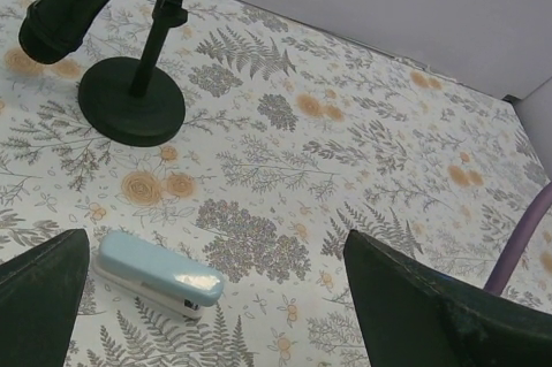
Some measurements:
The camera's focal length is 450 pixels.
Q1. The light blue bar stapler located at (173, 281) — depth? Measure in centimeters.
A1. 35.3 centimeters

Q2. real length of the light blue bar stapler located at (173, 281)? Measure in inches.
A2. 4.0 inches

